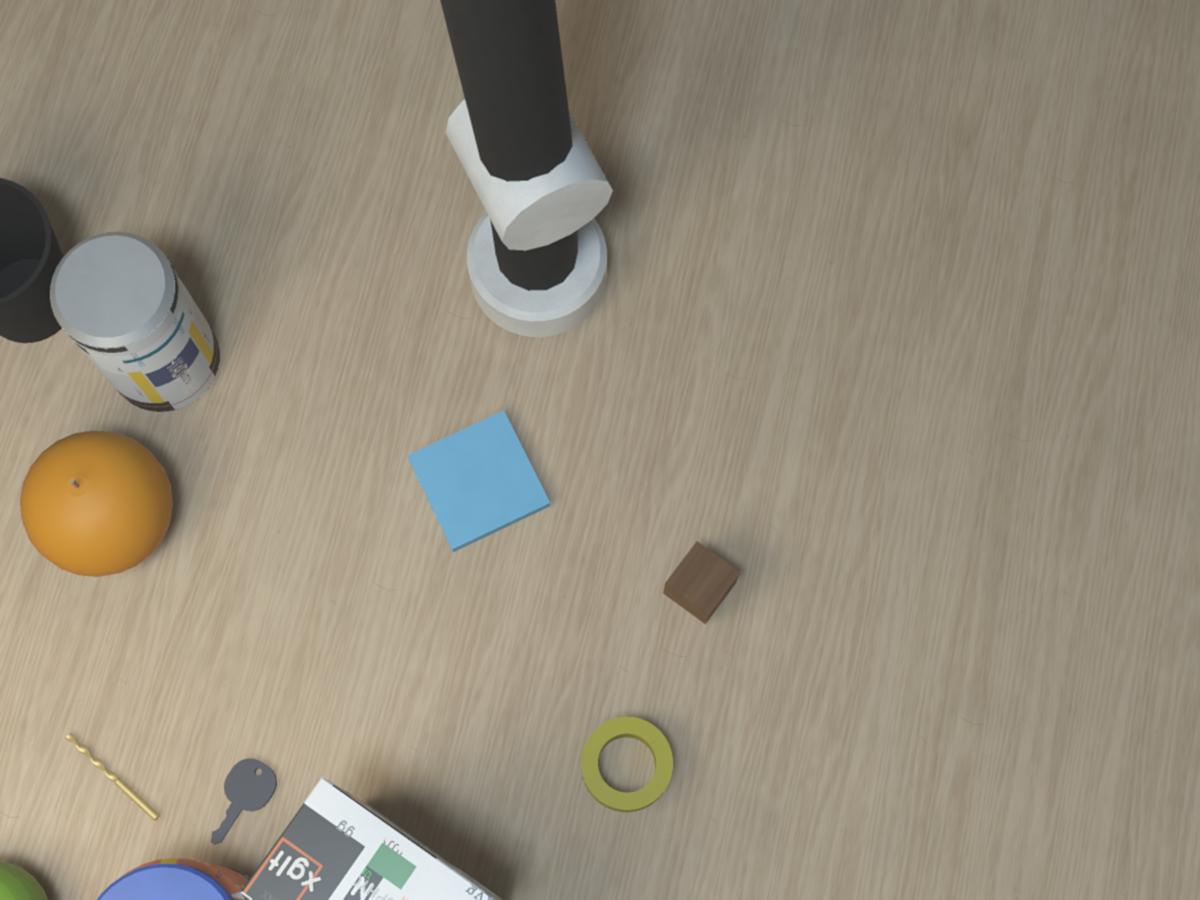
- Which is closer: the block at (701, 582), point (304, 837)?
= point (304, 837)
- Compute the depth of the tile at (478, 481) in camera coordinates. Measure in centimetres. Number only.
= 98.6
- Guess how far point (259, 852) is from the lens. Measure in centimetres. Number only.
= 93.6
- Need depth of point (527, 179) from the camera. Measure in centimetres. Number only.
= 84.3
